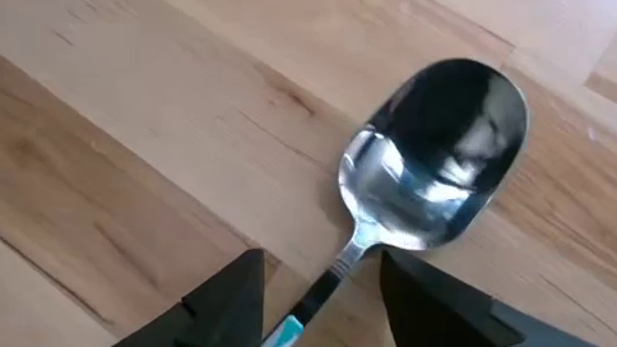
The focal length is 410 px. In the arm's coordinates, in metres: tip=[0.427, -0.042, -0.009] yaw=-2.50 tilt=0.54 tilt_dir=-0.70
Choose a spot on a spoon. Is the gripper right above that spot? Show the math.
Spoon: pixel (428, 156)
Spot straight below the gripper: (330, 265)
Gap right in the picture: about 0.025 m
Gap up in the picture: about 0.027 m
Picture right, in the arm's axes = (cos(yaw), sin(yaw)) = (cos(-2.50), sin(-2.50)) = (-0.801, -0.598)
Picture up, in the arm's axes = (-sin(yaw), cos(yaw)) = (0.598, -0.801)
Move = gap right * picture right + gap up * picture up = 0.025 * (-0.801, -0.598) + 0.027 * (0.598, -0.801) = (-0.004, -0.037) m
Target = tip + move = (0.427, -0.042) + (-0.004, -0.037) = (0.423, -0.079) m
Distance to move = sqrt((-0.004)^2 + (-0.037)^2) = 0.037 m
Lined up (within 0.02 m)? 0.037 >= 0.02, so no
